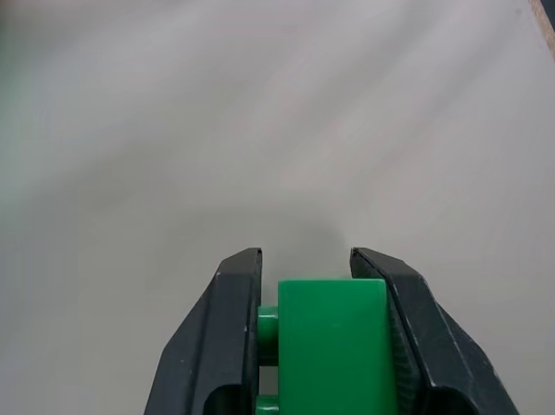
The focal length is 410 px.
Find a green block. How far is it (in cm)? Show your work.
Position in the image: (339, 374)
Edge pixels: (278, 382), (395, 379)
Span in the image = √((395 − 278)² + (382 − 379)²) = 117 px
True span ≈ 2.0 cm
Distance from the camera = focal length × true span / span in the image = 410 × 2.0 / 117 = 7.0 cm
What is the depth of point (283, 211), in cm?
11.4
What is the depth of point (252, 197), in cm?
11.7
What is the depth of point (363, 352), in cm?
7.2
